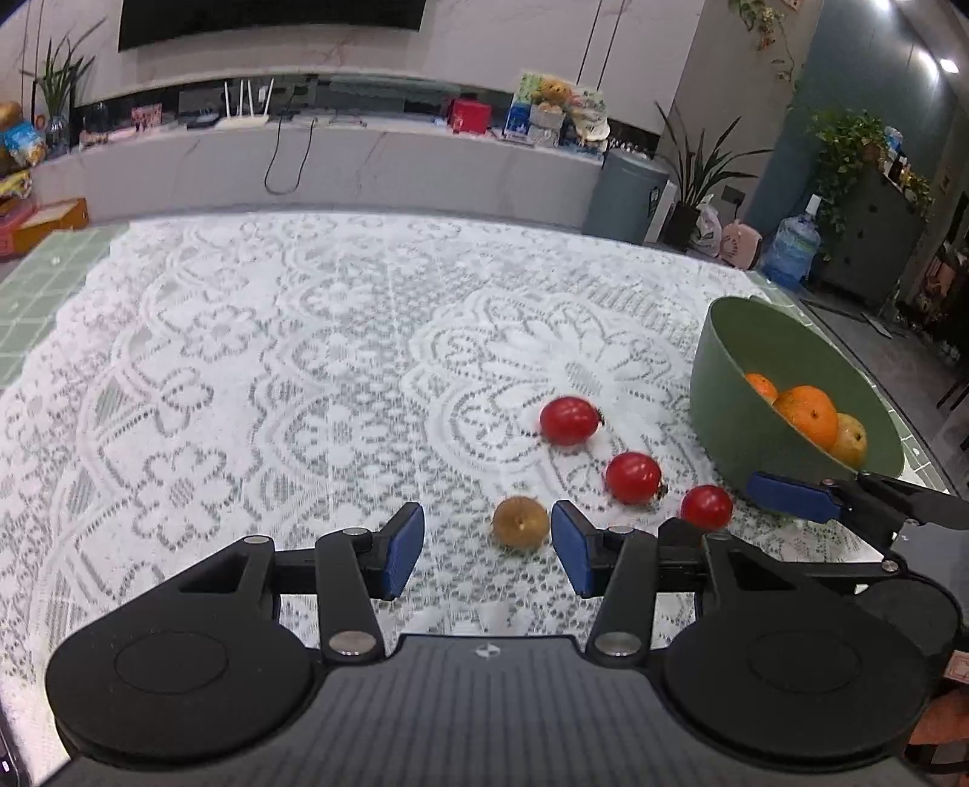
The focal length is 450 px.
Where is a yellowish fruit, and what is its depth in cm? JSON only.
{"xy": [849, 449], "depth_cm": 25.3}
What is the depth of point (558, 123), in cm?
158.1
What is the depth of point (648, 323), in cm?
42.9
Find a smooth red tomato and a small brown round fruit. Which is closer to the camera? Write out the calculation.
Smooth red tomato: at (570, 419), depth ≈ 26.7 cm
Small brown round fruit: at (519, 523), depth ≈ 20.8 cm
Depths: 20.8 < 26.7
Closer to the camera: small brown round fruit
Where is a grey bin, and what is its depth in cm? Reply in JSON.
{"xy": [630, 184], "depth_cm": 145.7}
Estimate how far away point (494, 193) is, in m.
1.619
